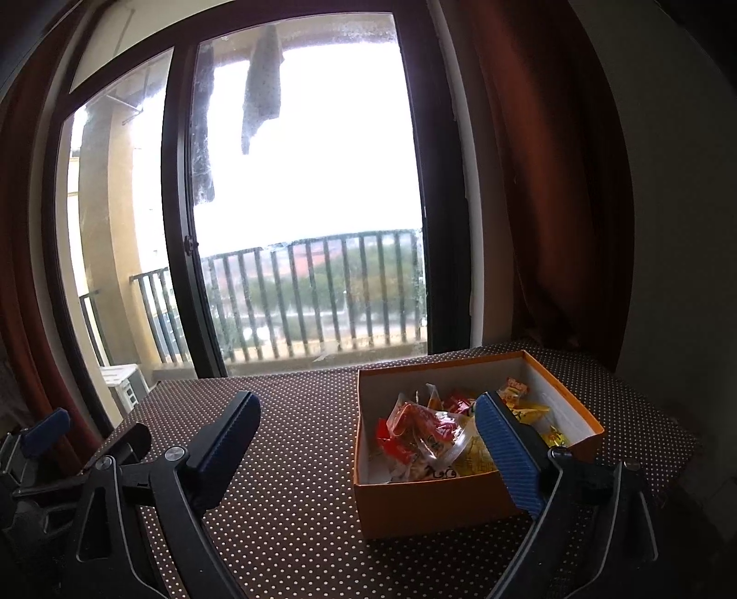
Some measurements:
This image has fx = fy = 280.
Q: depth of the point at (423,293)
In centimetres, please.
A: 87.4 centimetres
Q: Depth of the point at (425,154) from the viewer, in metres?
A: 0.679 metres
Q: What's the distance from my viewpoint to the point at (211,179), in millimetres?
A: 686 millimetres
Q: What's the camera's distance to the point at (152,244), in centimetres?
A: 183.3 centimetres
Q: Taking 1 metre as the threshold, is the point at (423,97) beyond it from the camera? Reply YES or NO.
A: NO
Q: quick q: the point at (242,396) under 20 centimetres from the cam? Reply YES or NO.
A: YES
